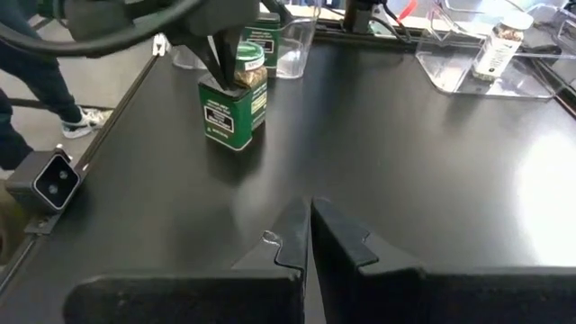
**Question:** Moving left or right — which one takes the gripper away from the green-lidded jar at (x=250, y=62)?
**Answer:** right

**Question:** Which direction in the image, down or up, should the green-lidded jar at (x=250, y=62) be moved toward the tin at (x=232, y=114)?
**Answer:** down

**Question:** Name the horizontal side of the gripper, as seen in the picture, where the tin at (x=232, y=114) is.
**Answer:** left

